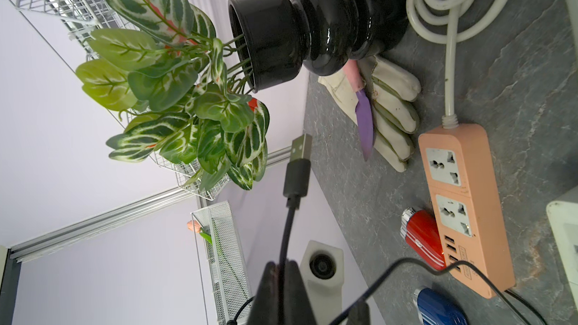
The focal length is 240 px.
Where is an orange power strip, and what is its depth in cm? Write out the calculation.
Location: (456, 154)
Edges: (450, 128), (482, 271)
Apparent size = sqrt((482 - 450)^2 + (271 - 128)^2) = 147 px
Real size: about 13.3 cm
Depth = focal length * real size / apparent size = 240 * 13.3 / 147 = 21.7 cm
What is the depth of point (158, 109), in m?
0.17
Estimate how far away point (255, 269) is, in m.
0.72
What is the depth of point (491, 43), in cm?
19.5
